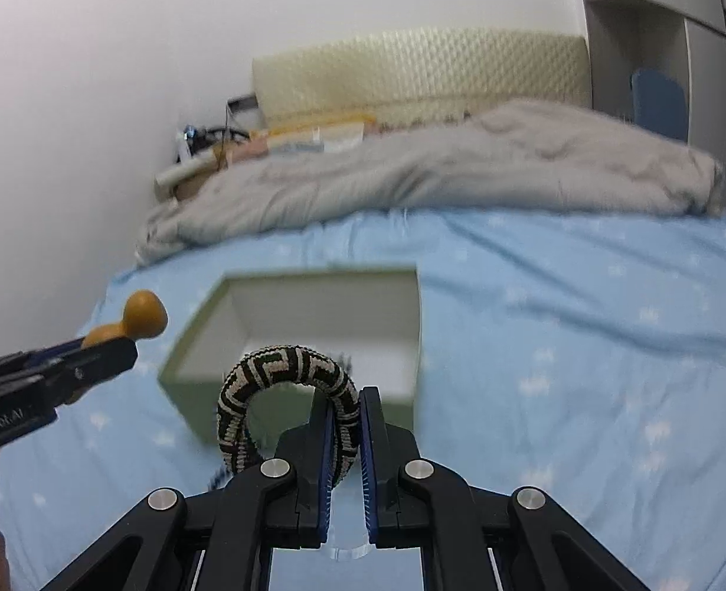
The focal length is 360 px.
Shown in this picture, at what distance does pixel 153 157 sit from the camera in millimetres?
1444

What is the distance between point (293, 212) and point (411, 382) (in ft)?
1.680

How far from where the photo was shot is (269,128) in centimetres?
172.3

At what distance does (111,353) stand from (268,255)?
1.897ft

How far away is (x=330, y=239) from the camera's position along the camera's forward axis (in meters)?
0.720

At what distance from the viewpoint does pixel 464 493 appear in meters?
0.066

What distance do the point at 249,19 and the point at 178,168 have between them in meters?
0.913

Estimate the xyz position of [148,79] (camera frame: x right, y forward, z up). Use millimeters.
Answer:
(-1033, 1324, 1080)

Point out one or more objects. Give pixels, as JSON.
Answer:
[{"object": "black-and-cream patterned bangle", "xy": [285, 376]}]

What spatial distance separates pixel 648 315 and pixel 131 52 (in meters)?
2.042

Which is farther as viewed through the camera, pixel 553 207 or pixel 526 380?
pixel 553 207

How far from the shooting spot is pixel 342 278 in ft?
1.366

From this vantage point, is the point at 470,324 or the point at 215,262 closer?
the point at 470,324

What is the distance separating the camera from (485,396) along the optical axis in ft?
1.205

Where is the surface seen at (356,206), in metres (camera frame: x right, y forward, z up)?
(-0.012, 0.776, 0.193)

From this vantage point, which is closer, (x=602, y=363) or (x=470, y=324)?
(x=602, y=363)

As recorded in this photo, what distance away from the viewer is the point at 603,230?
2.019 ft

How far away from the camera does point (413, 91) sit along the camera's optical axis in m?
1.576
